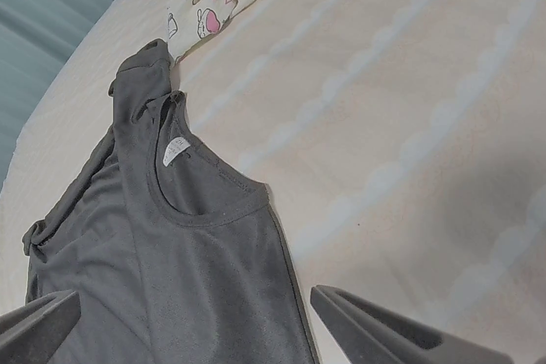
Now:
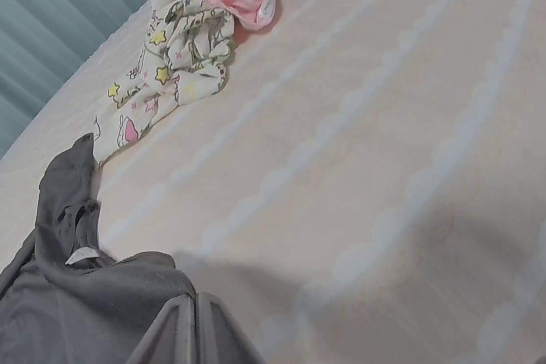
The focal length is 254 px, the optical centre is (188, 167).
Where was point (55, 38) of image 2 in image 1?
out of view
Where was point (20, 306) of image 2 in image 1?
[97, 210]
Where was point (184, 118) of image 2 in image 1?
[270, 5]
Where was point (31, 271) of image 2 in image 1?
[106, 176]
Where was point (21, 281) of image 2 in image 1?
[94, 188]
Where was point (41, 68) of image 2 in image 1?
[69, 11]
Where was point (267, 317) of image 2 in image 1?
[408, 138]
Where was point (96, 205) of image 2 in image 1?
[182, 95]
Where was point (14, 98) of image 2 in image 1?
[43, 44]
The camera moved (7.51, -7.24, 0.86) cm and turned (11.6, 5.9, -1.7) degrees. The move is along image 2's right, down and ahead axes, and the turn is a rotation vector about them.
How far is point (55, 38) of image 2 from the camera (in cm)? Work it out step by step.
Same point in image 1: out of view, so can't triangulate
Depth ≈ 127.7 cm
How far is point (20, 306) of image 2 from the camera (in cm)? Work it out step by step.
Same point in image 1: (97, 210)
Lens distortion: too large to triangulate
Depth ≈ 28.2 cm
